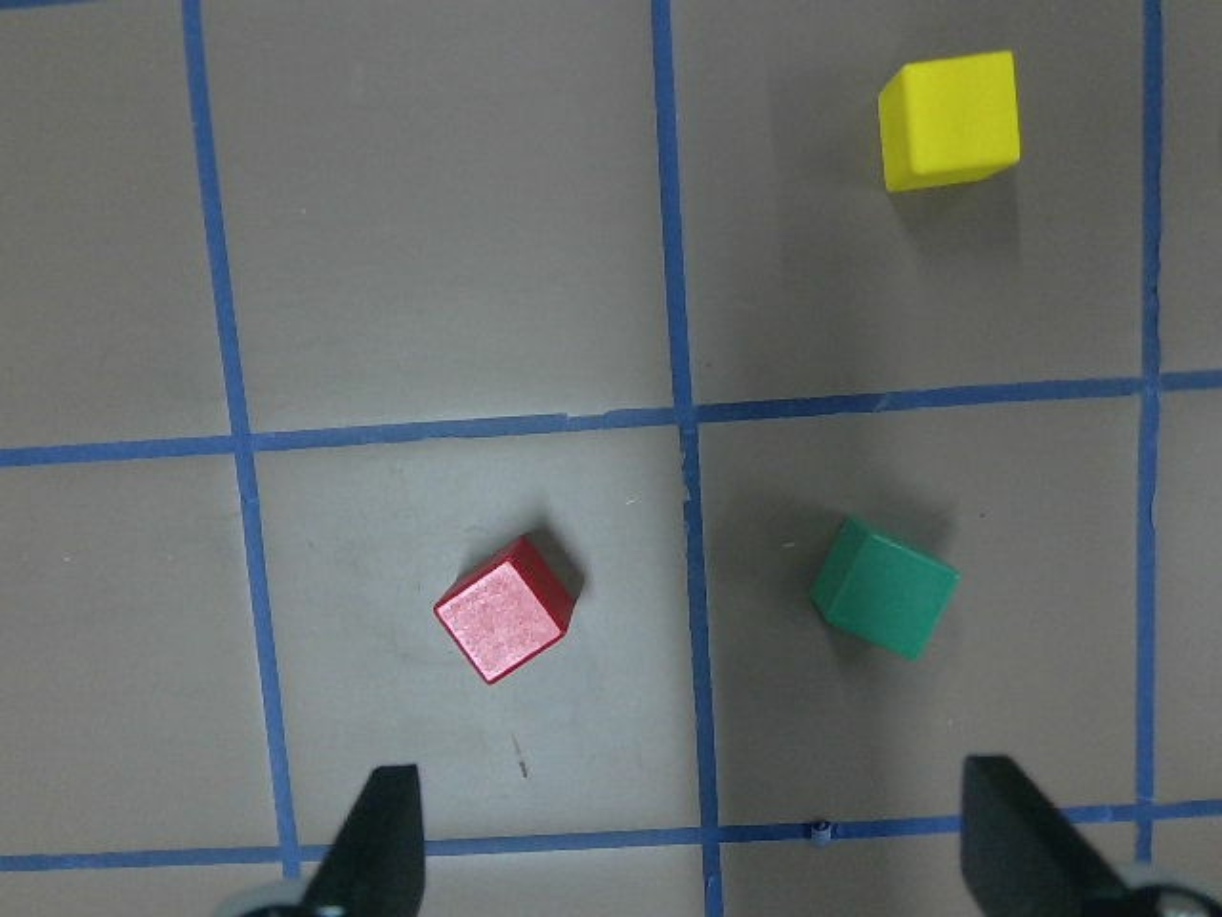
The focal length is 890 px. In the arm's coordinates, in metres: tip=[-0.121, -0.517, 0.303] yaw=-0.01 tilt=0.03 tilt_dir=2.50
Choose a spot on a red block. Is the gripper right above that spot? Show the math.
Red block: at (503, 612)
Going straight down, the gripper lands at: (657, 512)
Gap right in the image ≈ -0.077 m
Gap up in the image ≈ -0.041 m
Image right, in the arm's axes = (cos(yaw), sin(yaw)) = (cos(-0.01), sin(-0.01)) = (1.000, -0.010)
Image up, in the arm's axes = (-sin(yaw), cos(yaw)) = (0.010, 1.000)
Move = gap right * image right + gap up * image up = -0.077 * (1.000, -0.010) + (-0.041) * (0.010, 1.000) = (-0.077, -0.040) m
New position = tip + move = (-0.121, -0.517) + (-0.077, -0.040) = (-0.198, -0.557) m
Length of the move = sqrt((-0.077)^2 + (-0.040)^2) = 0.087 m
Lined up (within 0.02 m)? 0.087 >= 0.02, so no
